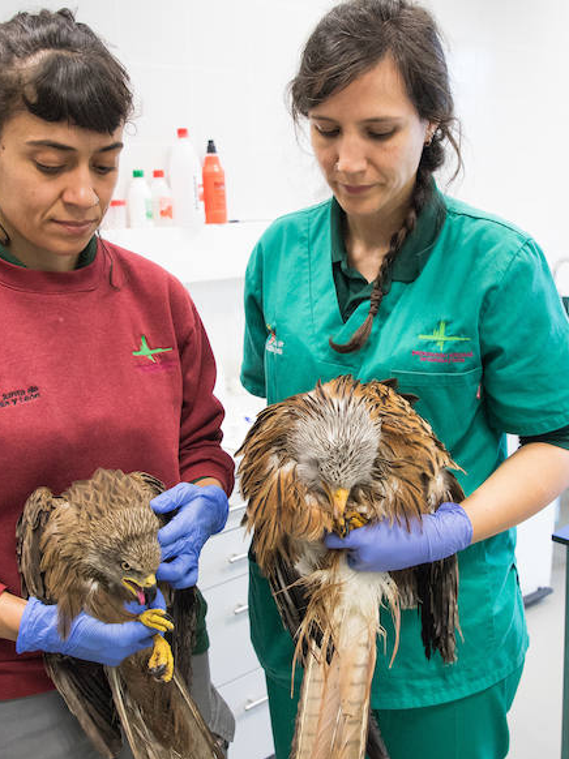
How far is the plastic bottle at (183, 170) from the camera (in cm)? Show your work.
Edge pixels: (183, 127), (186, 224)
Physical size: about 35.1 cm
Size in the image = sqrt((186 - 183)^2 + (224 - 127)^2) = 97 px
Focal length: about 760 px
Distance = focal length * physical size / size in the image = 760 * 35.1 / 97 = 275.0 cm
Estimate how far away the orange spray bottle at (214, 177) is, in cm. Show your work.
Edge pixels: (211, 139), (216, 224)
Physical size: about 32.2 cm
Size in the image = sqrt((216 - 211)^2 + (224 - 139)^2) = 85 px
Distance = focal length * physical size / size in the image = 760 * 32.2 / 85 = 287.9 cm
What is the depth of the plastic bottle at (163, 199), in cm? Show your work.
Edge pixels: (158, 168), (165, 223)
Physical size: about 20.1 cm
Size in the image = sqrt((165 - 158)^2 + (223 - 168)^2) = 55 px
Distance = focal length * physical size / size in the image = 760 * 20.1 / 55 = 277.7 cm
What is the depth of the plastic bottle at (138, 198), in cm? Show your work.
Edge pixels: (137, 168), (141, 227)
Physical size: about 20.7 cm
Size in the image = sqrt((141 - 137)^2 + (227 - 168)^2) = 59 px
Distance = focal length * physical size / size in the image = 760 * 20.7 / 59 = 266.6 cm
